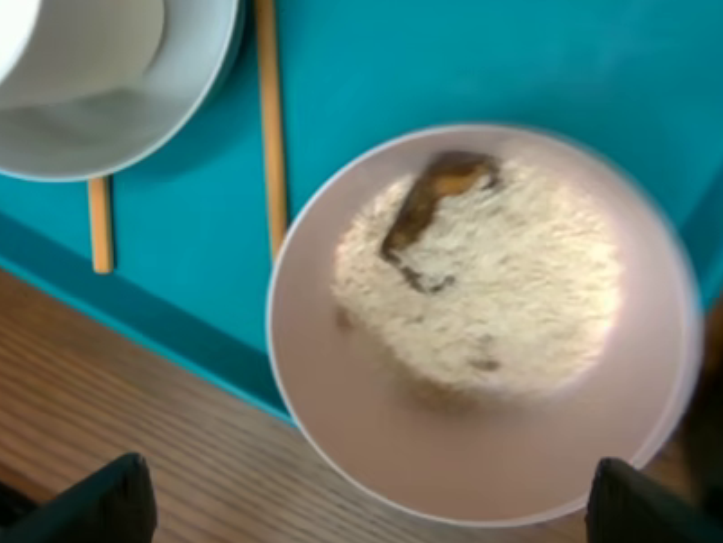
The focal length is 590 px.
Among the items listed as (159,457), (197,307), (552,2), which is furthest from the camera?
(159,457)

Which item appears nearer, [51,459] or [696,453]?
[696,453]

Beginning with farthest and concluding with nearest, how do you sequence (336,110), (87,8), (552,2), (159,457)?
1. (159,457)
2. (336,110)
3. (552,2)
4. (87,8)

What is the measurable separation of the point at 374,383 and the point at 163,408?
101 millimetres

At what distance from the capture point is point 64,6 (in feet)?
0.44

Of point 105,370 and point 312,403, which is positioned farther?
point 105,370

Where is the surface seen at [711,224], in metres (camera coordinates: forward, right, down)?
(0.182, 0.110, -0.015)

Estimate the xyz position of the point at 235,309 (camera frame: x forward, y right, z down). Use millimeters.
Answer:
(233, -50, 15)

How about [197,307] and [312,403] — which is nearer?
[312,403]

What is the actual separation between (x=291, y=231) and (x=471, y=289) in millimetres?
63

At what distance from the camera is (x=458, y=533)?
234mm

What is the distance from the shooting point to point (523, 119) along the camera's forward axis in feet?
0.64

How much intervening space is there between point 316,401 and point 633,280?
0.343ft

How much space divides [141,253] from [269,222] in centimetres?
5.8

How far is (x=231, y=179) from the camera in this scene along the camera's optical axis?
8.74 inches

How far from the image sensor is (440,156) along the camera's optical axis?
0.563 feet

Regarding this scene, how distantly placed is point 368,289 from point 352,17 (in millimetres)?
94

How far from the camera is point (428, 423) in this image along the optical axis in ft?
0.69

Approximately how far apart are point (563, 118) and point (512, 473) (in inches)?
4.68

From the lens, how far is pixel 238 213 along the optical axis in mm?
224

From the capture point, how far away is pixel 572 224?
176 millimetres

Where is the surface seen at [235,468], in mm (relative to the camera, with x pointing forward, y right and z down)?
(250, -54, 84)

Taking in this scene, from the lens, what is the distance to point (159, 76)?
0.21 meters
